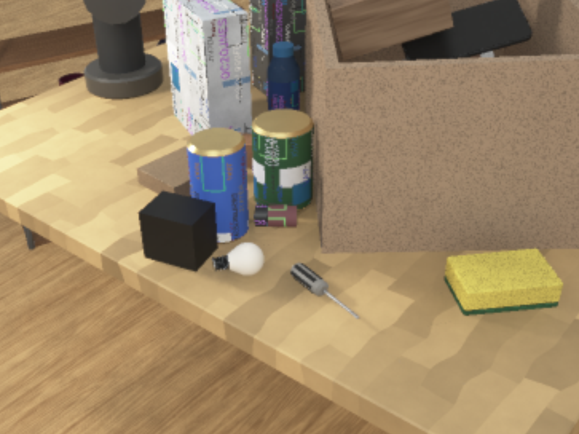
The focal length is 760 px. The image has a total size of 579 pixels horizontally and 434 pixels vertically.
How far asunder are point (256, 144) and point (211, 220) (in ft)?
0.385

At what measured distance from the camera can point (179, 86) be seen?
112.5 cm

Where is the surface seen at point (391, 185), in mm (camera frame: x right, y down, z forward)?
(107, -33, 825)

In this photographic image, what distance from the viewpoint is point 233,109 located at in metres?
1.037

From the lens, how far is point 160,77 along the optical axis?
4.188ft

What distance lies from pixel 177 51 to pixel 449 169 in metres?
0.464

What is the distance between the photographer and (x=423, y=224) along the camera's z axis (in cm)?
85.2

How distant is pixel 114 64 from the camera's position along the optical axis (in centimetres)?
123.9

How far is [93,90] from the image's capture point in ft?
4.100

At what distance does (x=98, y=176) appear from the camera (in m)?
1.027

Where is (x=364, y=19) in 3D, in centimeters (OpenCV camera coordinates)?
(8.9, -23.8, 93.8)

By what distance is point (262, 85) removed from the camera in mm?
1247
